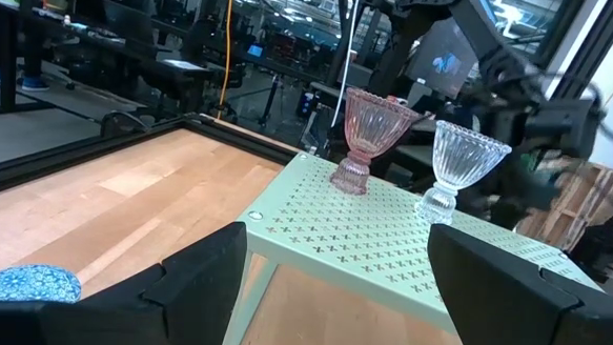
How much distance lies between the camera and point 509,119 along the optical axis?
0.479 metres

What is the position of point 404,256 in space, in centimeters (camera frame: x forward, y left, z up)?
(24.2, -7.0, -6.0)

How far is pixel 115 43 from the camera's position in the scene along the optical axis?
6.252 ft

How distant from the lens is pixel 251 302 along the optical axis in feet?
1.125

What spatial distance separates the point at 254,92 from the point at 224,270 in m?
3.090

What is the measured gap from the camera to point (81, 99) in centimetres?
319.0

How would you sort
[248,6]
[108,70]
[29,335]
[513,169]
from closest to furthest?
1. [29,335]
2. [513,169]
3. [248,6]
4. [108,70]

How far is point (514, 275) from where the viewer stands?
0.071 meters

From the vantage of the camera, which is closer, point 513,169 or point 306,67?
point 513,169

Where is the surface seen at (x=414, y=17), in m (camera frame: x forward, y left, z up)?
(0.631, -0.200, 0.286)

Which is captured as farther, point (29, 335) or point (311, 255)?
point (311, 255)

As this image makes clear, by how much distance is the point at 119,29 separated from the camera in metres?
2.097

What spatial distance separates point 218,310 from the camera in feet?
0.269

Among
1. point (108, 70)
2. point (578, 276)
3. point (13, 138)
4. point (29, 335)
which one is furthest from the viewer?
point (108, 70)

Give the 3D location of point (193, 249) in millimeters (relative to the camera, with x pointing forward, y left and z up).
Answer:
(82, 27, -19)

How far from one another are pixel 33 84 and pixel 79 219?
11.412 ft

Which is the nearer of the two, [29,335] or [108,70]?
[29,335]

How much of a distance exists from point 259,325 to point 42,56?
12.254 ft

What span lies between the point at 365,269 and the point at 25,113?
3193 millimetres

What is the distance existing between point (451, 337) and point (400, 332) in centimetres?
7.4

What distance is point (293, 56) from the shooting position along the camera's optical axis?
9.757ft

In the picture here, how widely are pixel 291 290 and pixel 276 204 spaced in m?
0.172

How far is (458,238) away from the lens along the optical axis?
0.300ft
